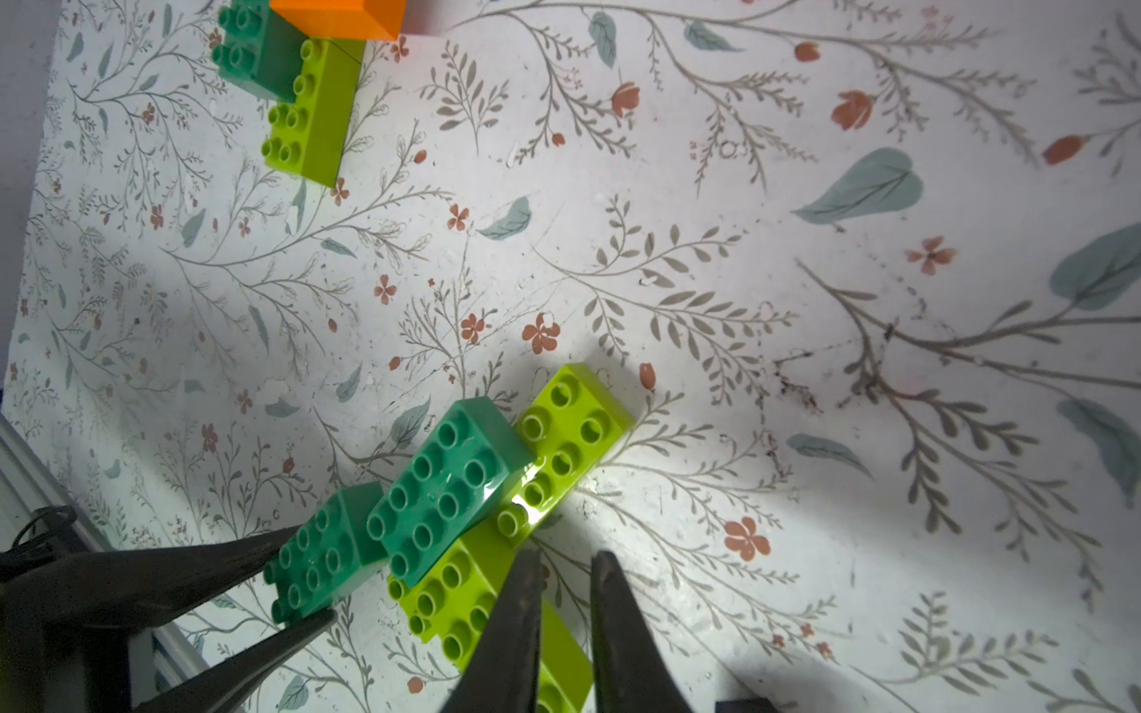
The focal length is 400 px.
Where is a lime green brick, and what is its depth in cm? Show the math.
Position in the image: (576, 419)
Edges: (517, 425), (578, 481)
Span in the image = sqrt((578 - 517)^2 + (481 - 425)^2) = 83 px
Real span: about 2.9 cm
Depth = focal length * real span / span in the image = 400 * 2.9 / 83 = 14.0 cm
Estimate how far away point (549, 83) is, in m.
0.172
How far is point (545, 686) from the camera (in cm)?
12.7
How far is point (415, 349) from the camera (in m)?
0.200
